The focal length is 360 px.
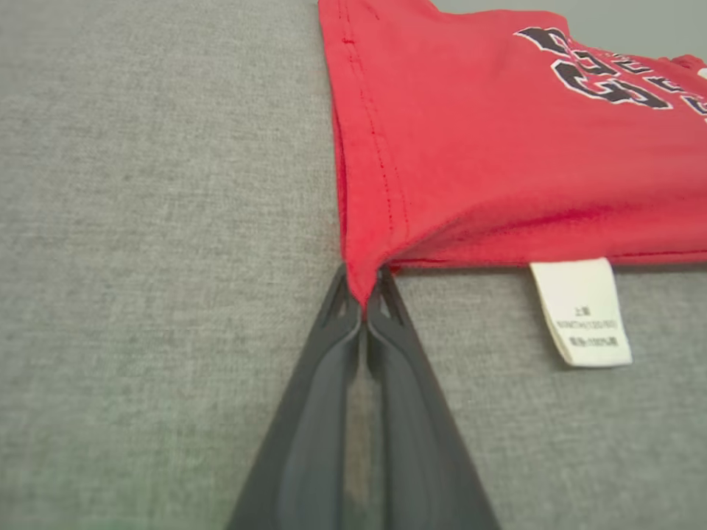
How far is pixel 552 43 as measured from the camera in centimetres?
21.4

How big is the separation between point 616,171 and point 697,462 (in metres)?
0.100

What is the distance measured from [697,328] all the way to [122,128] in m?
0.205

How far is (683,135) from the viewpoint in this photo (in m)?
0.164

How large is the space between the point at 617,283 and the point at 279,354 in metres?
0.115

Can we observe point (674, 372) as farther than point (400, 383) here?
Yes

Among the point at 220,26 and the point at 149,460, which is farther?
the point at 220,26

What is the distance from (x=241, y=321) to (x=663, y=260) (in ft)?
0.480

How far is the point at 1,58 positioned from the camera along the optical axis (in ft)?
0.426

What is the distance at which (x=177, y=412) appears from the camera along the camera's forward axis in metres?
0.076

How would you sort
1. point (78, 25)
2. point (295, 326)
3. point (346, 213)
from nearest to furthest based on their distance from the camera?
point (295, 326) < point (346, 213) < point (78, 25)

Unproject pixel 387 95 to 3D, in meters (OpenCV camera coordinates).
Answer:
(0.015, -0.074, 0.153)

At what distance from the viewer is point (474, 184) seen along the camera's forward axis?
0.409 ft

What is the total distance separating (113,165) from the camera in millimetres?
108

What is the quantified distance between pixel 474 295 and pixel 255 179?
0.078 metres

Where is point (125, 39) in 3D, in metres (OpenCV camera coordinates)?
(-0.101, -0.101, 0.151)

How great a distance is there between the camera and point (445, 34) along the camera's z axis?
0.633ft

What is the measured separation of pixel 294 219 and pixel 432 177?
0.052 meters

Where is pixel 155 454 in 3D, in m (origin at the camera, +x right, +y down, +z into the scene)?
(-0.040, 0.038, 0.072)

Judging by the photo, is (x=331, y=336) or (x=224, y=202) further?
(x=224, y=202)

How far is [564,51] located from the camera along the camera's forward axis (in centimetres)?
21.0

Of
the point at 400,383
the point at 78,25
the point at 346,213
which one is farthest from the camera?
the point at 78,25

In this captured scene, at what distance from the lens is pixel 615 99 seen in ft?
0.588
